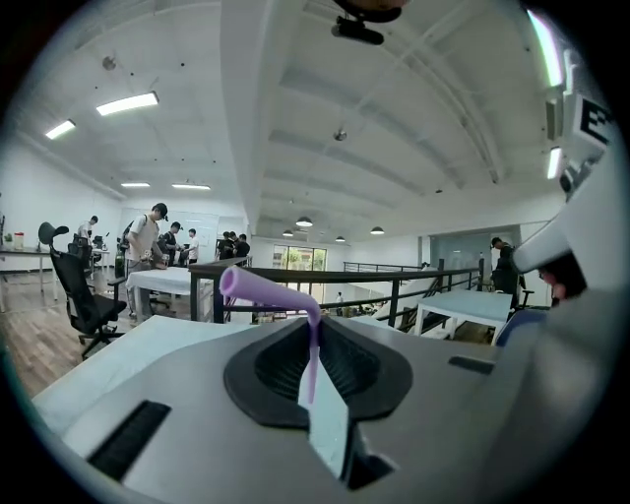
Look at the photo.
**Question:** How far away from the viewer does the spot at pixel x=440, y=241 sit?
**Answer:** 4.61 m

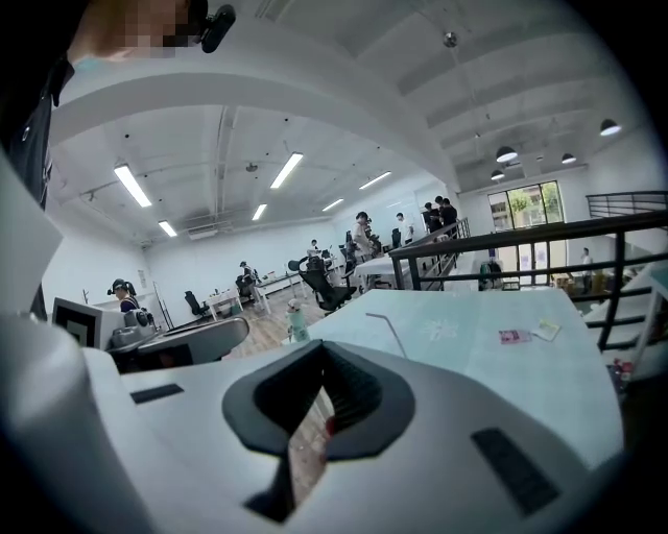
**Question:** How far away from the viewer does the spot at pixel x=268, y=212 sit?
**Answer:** 5.38 m

